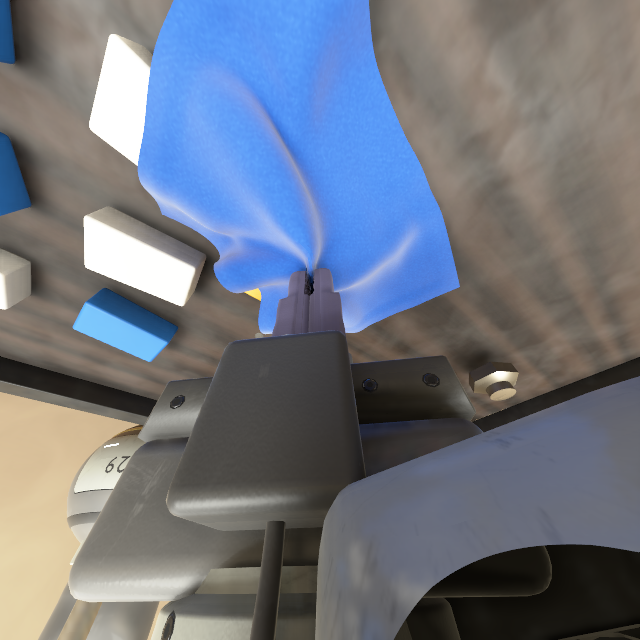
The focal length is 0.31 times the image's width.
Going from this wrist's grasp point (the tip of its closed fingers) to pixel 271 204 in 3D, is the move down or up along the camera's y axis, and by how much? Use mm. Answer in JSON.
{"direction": "up", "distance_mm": 42}

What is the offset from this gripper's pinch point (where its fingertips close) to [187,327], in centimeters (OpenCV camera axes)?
(-15.3, 3.1, 11.4)

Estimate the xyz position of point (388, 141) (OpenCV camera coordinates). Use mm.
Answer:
(46, -120, 153)

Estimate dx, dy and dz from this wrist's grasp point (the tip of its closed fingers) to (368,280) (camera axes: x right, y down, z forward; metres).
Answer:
(0.048, -0.013, 0.049)

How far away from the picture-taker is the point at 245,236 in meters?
0.164

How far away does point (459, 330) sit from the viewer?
280mm

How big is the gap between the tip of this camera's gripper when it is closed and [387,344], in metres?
0.175

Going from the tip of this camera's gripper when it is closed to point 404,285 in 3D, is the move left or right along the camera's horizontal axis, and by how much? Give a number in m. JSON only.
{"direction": "right", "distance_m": 0.090}

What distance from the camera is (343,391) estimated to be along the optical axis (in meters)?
0.044

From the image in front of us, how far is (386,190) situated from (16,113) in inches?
9.74

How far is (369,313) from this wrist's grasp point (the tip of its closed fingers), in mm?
110

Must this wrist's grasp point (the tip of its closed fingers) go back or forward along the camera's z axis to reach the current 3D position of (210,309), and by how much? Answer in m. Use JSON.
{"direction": "forward", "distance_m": 0.097}

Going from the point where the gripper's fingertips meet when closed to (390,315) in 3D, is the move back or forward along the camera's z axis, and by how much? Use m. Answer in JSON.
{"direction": "forward", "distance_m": 0.099}

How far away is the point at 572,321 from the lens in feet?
0.892

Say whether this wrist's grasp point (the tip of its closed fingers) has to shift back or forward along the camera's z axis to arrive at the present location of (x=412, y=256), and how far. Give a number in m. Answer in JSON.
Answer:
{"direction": "forward", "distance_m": 0.053}

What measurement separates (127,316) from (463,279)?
0.344 meters

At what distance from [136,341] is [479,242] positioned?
357 mm

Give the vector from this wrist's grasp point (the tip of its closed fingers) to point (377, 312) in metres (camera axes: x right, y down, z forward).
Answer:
(0.068, 0.014, 0.094)

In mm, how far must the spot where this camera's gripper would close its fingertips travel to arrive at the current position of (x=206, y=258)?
121

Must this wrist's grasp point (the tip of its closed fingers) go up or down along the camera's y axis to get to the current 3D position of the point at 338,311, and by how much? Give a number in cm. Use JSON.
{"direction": "down", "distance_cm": 1.8}
